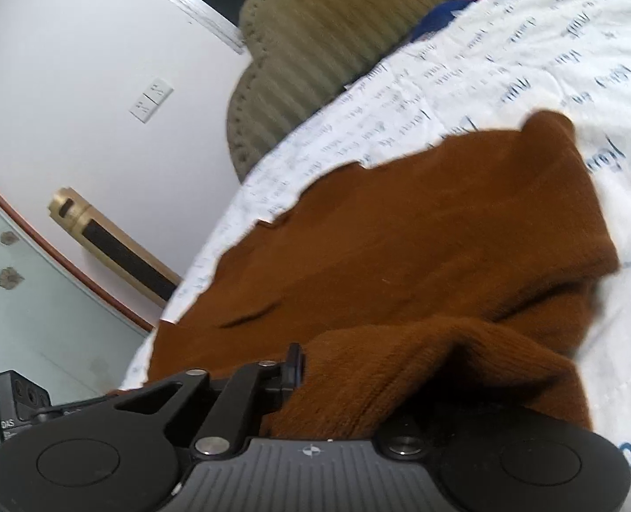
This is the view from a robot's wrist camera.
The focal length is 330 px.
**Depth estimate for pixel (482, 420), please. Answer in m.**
0.060

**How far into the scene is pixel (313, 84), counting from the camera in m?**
1.153

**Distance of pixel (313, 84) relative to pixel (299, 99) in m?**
0.085

